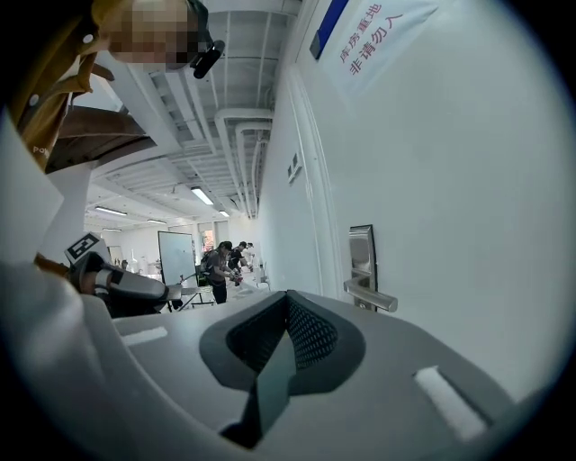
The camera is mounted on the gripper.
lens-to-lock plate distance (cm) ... 28.2
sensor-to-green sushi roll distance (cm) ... No green sushi roll in this image
